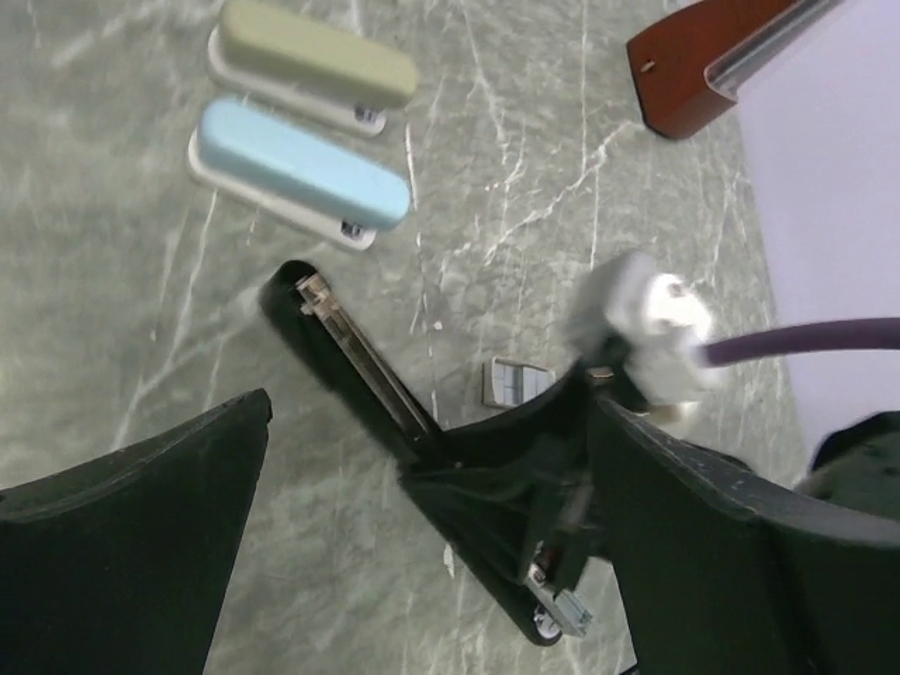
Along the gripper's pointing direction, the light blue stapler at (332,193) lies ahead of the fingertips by 14 centimeters.
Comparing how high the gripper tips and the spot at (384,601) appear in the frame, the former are higher.
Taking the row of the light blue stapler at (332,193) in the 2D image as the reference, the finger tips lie below it.
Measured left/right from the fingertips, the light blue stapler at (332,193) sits 5 centimeters left.
